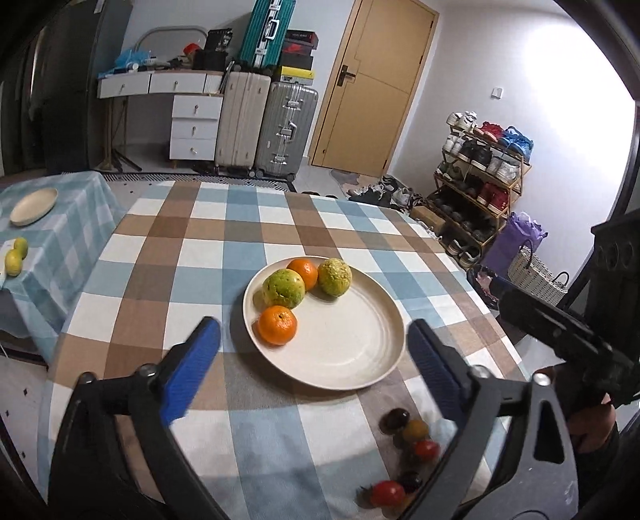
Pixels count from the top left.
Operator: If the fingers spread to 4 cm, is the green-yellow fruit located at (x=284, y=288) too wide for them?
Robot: yes
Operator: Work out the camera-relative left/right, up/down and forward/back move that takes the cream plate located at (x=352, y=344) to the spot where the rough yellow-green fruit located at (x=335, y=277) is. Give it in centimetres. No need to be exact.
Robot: left by 2 cm, up by 9 cm and forward by 4 cm
